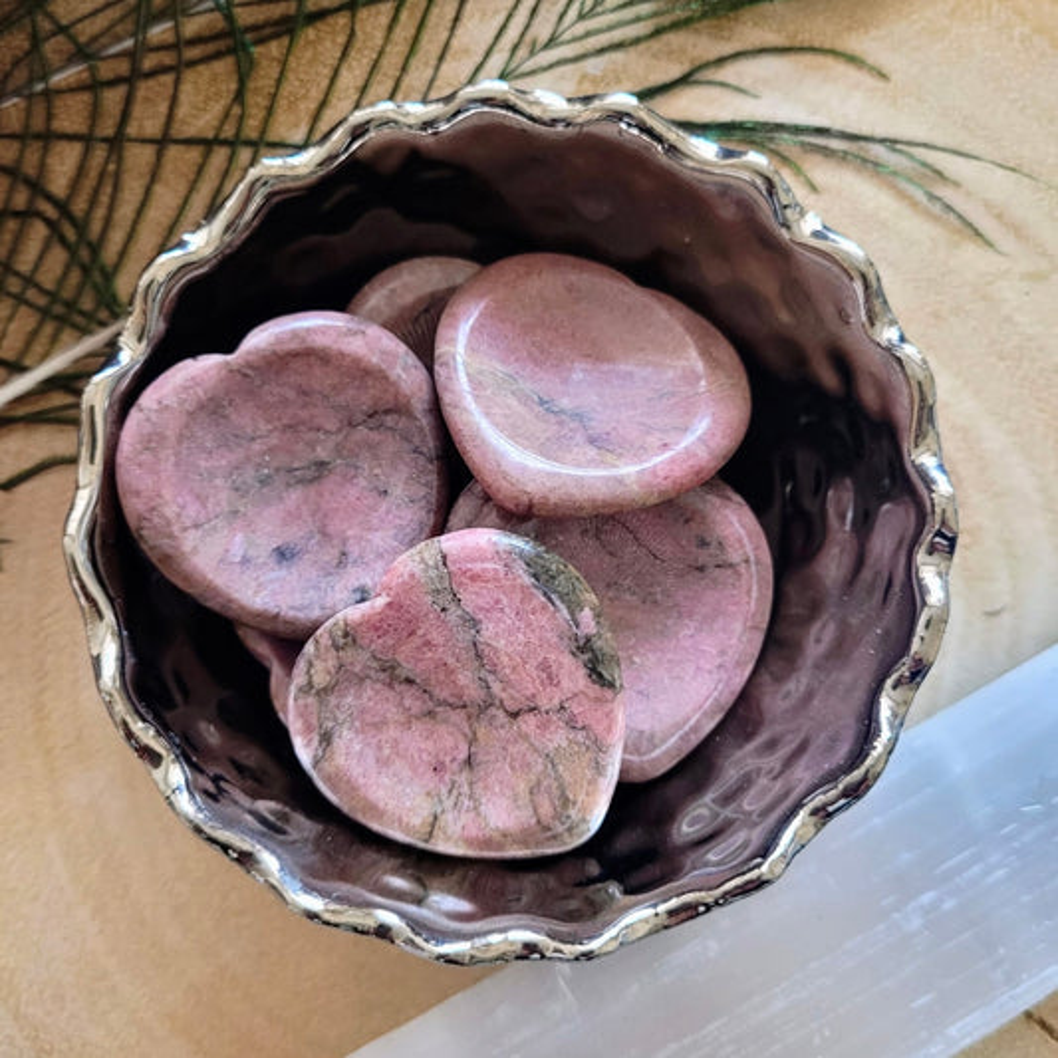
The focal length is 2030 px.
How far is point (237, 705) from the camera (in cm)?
26.8
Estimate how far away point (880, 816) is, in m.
0.300
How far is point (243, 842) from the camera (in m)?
0.243
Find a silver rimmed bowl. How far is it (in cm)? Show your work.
Pixel: (787, 465)
Opposite edges: (423, 953), (661, 120)
Span in the image = sqrt((661 - 423)^2 + (953 - 120)^2) = 866 px
Real span ≈ 11.1 cm
Distance = focal length * real span / span in the image = 2030 * 11.1 / 866 = 26.0 cm
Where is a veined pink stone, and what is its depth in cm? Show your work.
Pixel: (465, 701)
Opposite edges: (290, 693), (620, 713)
Span in the image = sqrt((620 - 290)^2 + (713 - 693)^2) = 331 px
Real span ≈ 4.1 cm
Distance = focal length * real span / span in the image = 2030 * 4.1 / 331 = 25.1 cm
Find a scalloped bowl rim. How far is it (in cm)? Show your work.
Pixel: (239, 225)
Opposite edges: (88, 407), (945, 622)
Span in the image = sqrt((945 - 88)^2 + (622 - 407)^2) = 884 px
Real span ≈ 10.9 cm
Distance = focal length * real span / span in the image = 2030 * 10.9 / 884 = 25.0 cm
